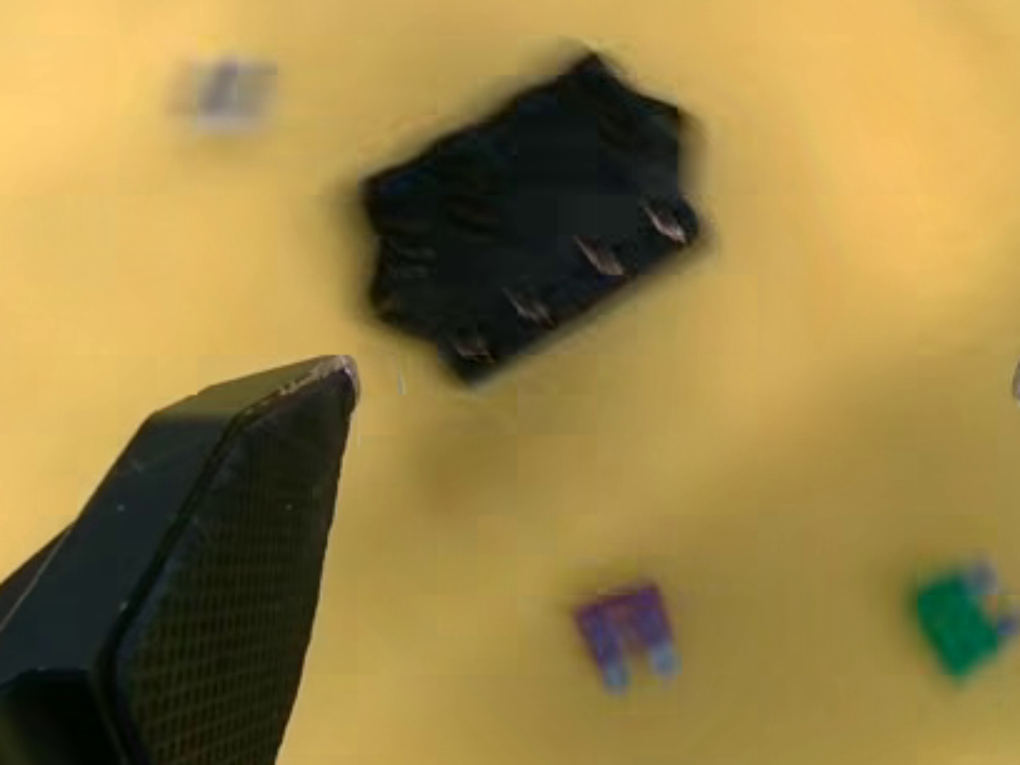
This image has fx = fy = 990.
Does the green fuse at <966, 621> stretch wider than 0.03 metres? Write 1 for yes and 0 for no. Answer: 0
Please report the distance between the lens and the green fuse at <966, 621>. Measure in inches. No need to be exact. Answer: 7 inches
